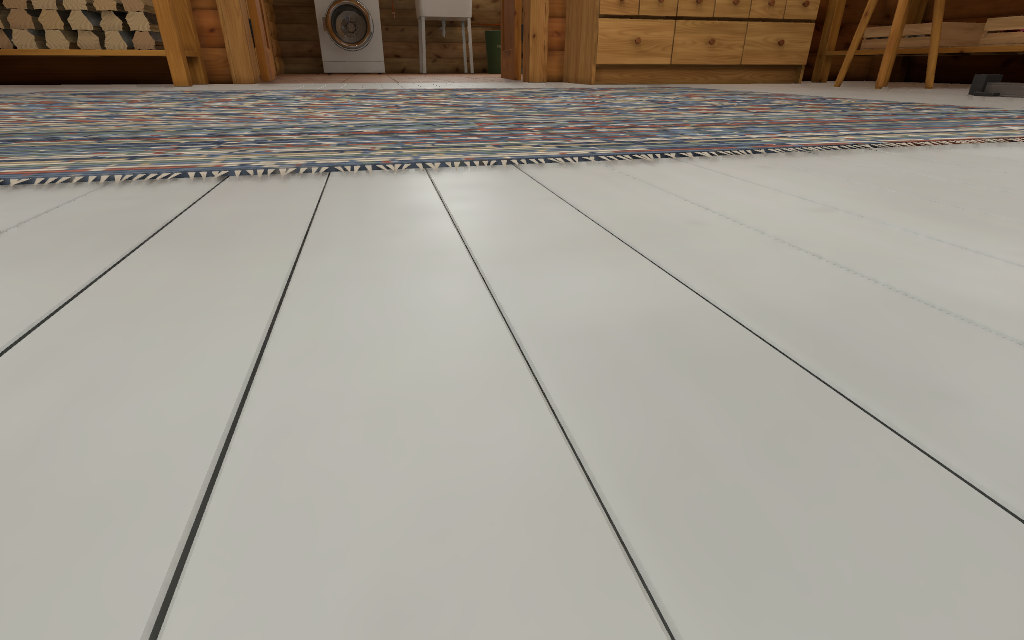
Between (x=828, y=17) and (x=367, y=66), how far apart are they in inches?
163.18

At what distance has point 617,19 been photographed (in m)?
2.441

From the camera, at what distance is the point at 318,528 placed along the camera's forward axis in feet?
0.352

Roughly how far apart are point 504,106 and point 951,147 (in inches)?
31.15

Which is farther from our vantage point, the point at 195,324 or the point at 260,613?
the point at 195,324

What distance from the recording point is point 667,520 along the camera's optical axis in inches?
4.31

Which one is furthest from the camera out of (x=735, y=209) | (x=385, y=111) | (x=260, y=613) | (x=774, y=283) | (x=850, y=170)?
(x=385, y=111)

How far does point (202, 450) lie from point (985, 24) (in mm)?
3596

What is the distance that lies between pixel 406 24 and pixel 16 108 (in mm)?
5474

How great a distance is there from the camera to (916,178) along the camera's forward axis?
0.444 m

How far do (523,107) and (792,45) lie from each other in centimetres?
232.9

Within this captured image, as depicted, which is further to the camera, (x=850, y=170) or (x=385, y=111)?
(x=385, y=111)

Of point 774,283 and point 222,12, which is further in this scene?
point 222,12

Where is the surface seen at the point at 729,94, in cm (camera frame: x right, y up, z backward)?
(68.0, 70.5, -163.8)

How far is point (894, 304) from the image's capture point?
20.9cm

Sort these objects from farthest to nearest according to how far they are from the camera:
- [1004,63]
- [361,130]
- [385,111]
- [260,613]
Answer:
[1004,63] > [385,111] > [361,130] > [260,613]

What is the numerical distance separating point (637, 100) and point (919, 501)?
139.0 centimetres

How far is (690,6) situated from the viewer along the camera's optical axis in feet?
8.180

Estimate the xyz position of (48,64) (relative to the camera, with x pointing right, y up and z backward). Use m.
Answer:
(-2.101, 1.158, -2.375)

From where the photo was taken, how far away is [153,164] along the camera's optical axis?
468 millimetres

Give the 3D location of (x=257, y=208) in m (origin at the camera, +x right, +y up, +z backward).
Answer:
(-0.169, 0.074, -0.347)

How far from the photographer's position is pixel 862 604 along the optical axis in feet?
0.303

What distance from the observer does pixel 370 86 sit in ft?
7.645
